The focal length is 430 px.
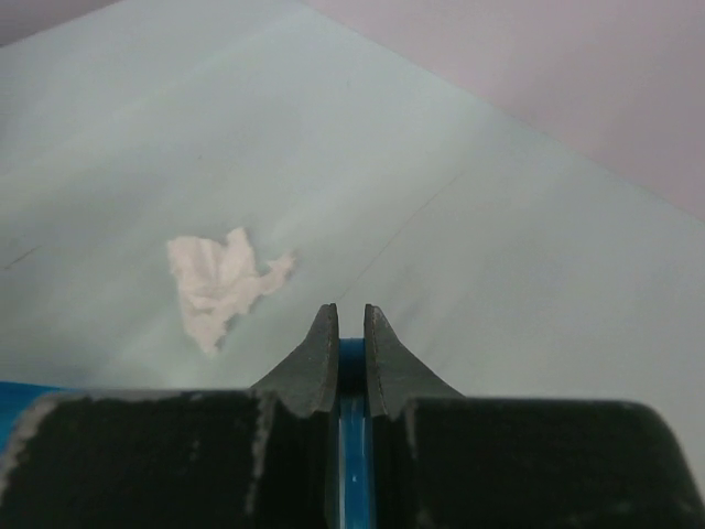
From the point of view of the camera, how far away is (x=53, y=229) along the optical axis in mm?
313

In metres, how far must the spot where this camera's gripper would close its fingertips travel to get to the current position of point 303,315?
0.14

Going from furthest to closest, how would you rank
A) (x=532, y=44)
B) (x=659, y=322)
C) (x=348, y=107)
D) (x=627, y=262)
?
(x=348, y=107) > (x=532, y=44) > (x=627, y=262) > (x=659, y=322)

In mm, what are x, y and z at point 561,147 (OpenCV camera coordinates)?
(189, -111, 396)

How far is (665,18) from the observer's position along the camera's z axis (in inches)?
11.44

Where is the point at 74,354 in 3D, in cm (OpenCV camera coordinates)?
(-17.6, 5.4, 26.5)

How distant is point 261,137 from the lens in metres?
0.38

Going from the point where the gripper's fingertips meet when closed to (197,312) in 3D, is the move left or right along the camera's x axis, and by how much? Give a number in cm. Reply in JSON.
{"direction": "left", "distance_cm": 10.1}

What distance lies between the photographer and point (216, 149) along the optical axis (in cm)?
36.7

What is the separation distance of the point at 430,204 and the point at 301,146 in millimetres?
124

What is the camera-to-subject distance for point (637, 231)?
0.35m

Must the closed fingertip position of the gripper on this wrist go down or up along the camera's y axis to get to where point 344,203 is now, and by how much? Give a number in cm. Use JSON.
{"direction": "up", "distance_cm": 6.8}

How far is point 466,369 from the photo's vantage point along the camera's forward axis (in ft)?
0.90

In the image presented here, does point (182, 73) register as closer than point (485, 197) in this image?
No

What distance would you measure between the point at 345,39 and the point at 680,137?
33.4cm

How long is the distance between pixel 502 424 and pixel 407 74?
18.18 inches

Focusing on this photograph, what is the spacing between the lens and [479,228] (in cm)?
33.9

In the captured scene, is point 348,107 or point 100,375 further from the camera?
point 348,107

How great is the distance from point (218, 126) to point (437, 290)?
9.54 inches

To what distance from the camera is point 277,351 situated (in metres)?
0.27

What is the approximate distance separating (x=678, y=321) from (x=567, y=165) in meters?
0.16

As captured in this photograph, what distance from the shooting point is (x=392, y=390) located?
78mm

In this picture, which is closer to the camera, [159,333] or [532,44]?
[159,333]

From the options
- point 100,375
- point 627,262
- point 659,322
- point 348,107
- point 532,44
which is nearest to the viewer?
point 100,375

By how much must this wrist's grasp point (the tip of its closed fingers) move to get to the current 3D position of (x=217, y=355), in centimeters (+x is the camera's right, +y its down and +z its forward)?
(-8.7, 3.8, 12.1)

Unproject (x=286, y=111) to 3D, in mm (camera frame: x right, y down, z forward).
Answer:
(-65, -144, 399)

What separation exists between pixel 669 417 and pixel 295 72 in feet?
1.38
